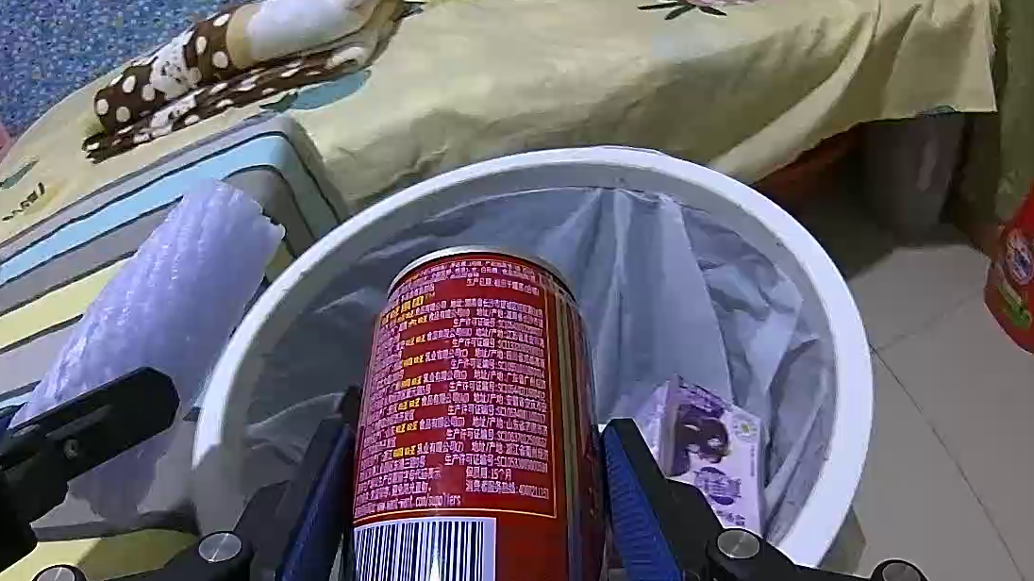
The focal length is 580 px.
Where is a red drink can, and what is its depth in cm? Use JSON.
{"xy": [476, 539], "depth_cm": 8.5}
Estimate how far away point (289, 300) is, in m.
0.25
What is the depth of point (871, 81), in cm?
52.6
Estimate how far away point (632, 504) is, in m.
0.09
